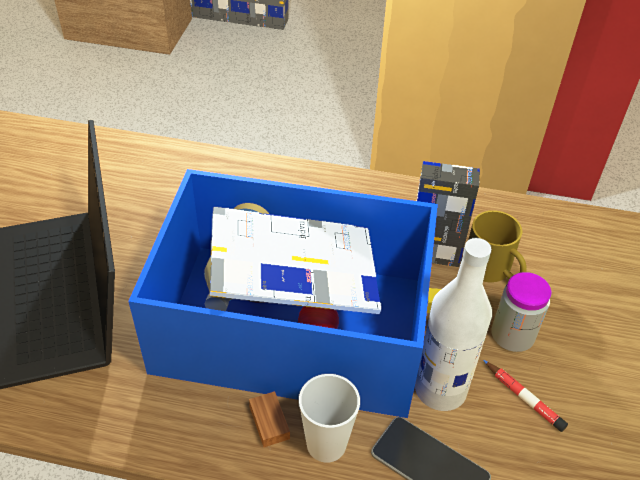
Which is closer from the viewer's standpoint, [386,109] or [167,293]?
[167,293]

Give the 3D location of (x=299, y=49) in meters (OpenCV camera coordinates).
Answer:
(-0.090, -0.835, 3.333)

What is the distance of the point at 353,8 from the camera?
3.579 m

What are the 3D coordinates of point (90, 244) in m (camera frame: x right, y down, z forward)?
(-0.379, 0.007, 1.256)

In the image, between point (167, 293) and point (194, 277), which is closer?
point (167, 293)

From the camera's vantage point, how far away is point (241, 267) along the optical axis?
3.344 ft

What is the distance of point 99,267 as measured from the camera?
111.0cm

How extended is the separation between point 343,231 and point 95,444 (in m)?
0.454

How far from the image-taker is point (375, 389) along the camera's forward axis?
1.026 meters

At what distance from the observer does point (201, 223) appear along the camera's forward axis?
1225mm

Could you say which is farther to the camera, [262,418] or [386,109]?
[386,109]

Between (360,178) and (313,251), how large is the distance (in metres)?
0.361

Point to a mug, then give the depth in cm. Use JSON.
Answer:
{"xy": [499, 234], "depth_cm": 125.8}

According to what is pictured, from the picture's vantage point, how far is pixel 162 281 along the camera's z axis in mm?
1084

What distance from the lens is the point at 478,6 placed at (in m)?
2.209

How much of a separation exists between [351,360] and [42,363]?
0.455 metres

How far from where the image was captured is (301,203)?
115.3 centimetres

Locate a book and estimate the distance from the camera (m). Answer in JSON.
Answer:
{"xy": [292, 261], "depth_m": 1.051}

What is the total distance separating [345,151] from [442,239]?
5.552ft
